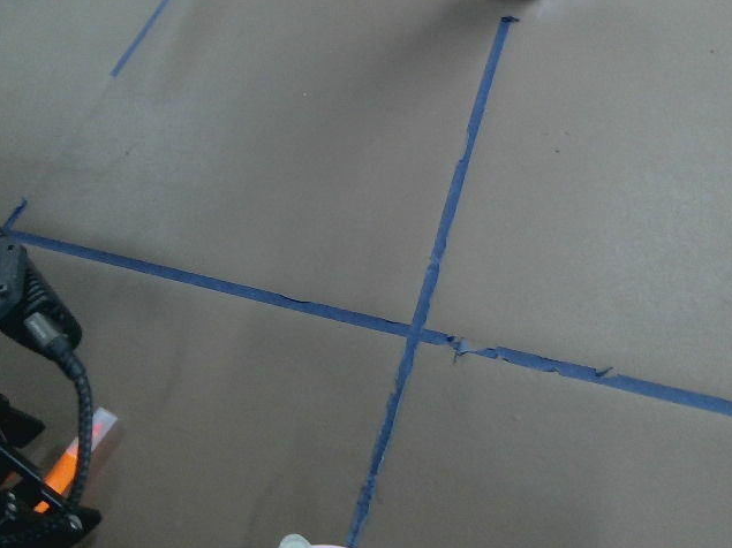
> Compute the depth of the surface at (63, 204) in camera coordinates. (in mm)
approx. 501 millimeters
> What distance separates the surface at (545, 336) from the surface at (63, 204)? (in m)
approx. 0.44 meters
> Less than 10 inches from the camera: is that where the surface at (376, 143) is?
no
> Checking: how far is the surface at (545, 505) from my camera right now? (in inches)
approx. 13 inches
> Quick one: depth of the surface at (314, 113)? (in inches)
approx. 20 inches
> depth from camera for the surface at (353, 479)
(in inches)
approx. 14 inches
